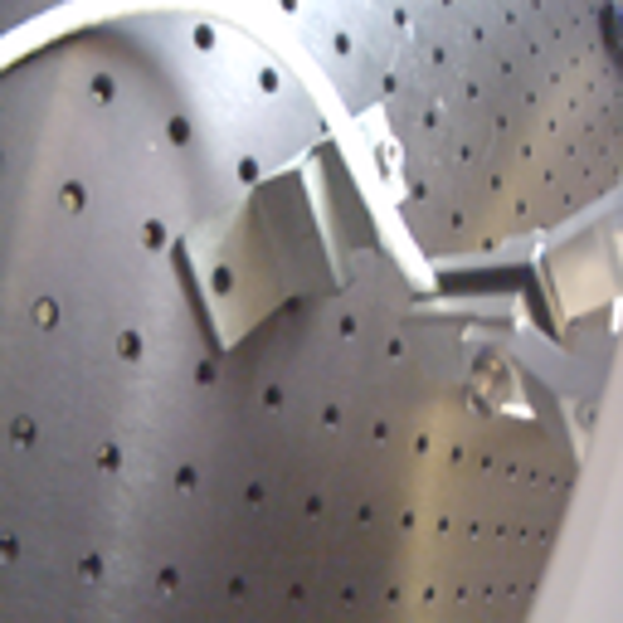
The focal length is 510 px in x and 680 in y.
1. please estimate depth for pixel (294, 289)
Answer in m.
I'd estimate 0.158 m.
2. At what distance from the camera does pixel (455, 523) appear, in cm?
It's about 22.2 cm away.
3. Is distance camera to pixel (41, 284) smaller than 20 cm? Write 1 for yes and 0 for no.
1
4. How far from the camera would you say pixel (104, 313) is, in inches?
That's 5.2 in.
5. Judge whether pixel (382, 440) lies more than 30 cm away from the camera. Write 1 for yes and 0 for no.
0
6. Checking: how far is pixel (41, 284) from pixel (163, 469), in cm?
Roughly 5.3 cm.
